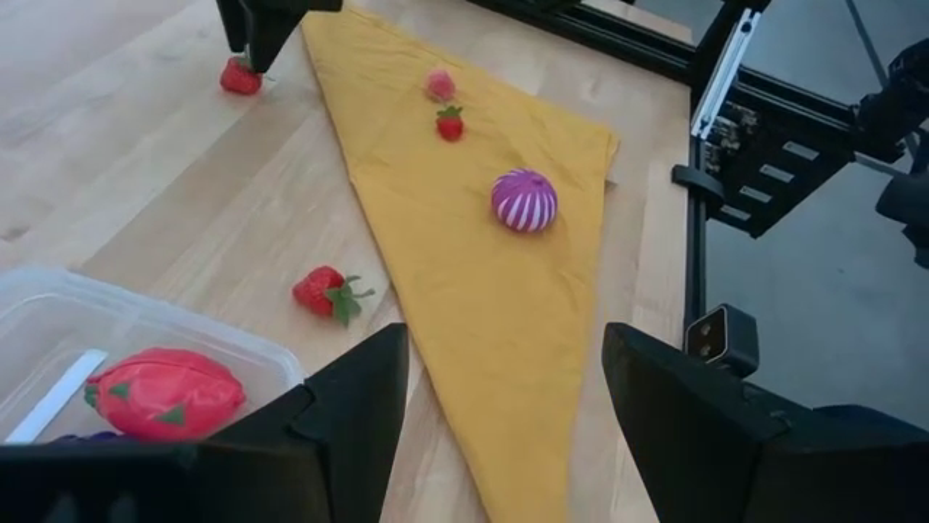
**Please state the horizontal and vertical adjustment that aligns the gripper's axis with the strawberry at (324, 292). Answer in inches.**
Move the gripper 4.1in to the left and 2.6in down.

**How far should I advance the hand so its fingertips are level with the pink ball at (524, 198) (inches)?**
10.8in from the fingertips.

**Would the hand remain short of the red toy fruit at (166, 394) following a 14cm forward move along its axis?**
No.

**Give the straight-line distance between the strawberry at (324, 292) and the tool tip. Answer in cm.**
The gap is 22.1cm.

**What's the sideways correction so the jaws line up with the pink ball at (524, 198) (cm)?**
Estimate: 3.4cm to the right.

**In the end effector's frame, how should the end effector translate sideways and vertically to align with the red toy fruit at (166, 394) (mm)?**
Move 159mm to the left and 83mm down.

